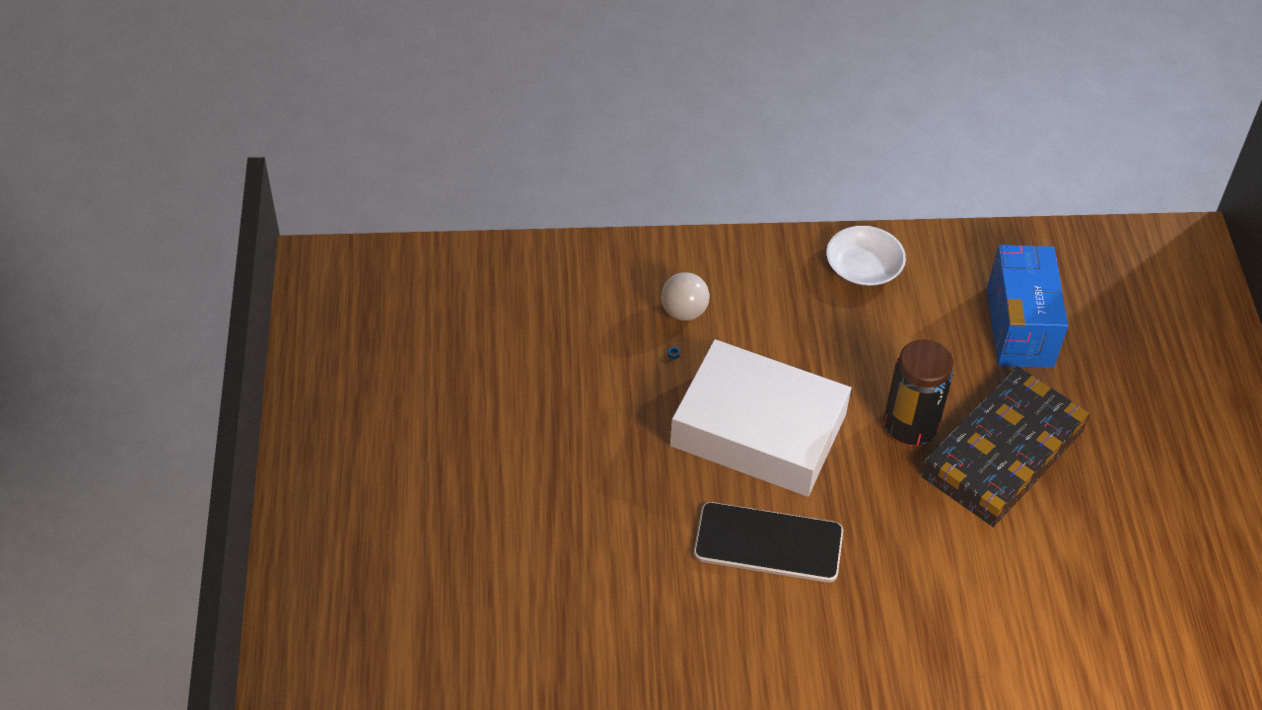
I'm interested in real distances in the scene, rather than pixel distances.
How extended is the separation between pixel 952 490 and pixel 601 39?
1.967m

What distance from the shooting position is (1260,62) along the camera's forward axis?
146.02 inches

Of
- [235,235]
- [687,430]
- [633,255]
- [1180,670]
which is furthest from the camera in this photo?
[235,235]

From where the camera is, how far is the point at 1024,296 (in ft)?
6.729

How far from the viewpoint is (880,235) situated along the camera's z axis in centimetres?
218.9

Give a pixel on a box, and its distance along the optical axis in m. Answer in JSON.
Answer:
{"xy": [1026, 306], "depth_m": 2.042}

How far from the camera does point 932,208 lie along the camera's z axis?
135.02 inches

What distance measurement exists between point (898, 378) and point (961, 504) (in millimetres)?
157

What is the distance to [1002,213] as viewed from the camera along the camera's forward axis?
3.426 meters

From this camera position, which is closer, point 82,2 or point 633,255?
point 633,255

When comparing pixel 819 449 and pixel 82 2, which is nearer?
pixel 819 449

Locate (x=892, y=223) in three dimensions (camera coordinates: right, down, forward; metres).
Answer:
(0.325, -0.163, 2.224)

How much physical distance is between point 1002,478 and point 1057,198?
5.339ft

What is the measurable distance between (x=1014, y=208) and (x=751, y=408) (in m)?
1.615

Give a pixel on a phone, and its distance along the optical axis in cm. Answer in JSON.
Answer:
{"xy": [769, 541], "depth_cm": 191.9}

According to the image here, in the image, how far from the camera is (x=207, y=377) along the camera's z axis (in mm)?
3138

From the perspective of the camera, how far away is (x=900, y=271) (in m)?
2.147

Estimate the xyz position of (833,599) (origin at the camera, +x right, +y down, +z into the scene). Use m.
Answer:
(0.213, 0.257, 1.886)

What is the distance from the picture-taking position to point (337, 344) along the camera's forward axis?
6.838 feet
